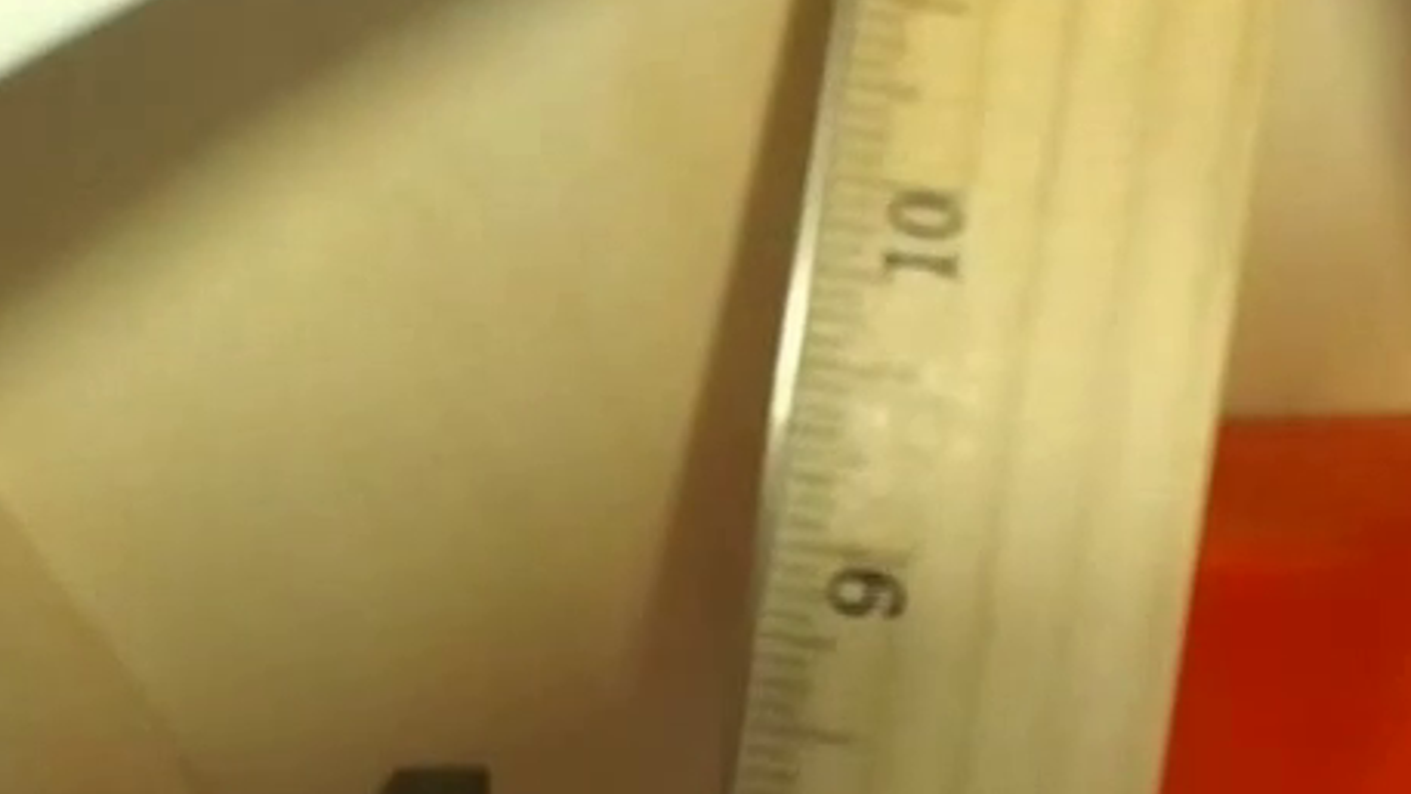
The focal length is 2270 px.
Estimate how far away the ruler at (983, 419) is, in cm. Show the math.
Real size: about 3.1 cm
Edges: (776, 387), (1212, 456)
Size in the image = sqrt((1212 - 776)^2 + (456 - 387)^2) = 441 px
Depth = focal length * real size / size in the image = 2270 * 3.1 / 441 = 16.0 cm
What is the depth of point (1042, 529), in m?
0.16
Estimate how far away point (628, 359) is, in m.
0.18
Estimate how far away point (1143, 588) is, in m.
0.16
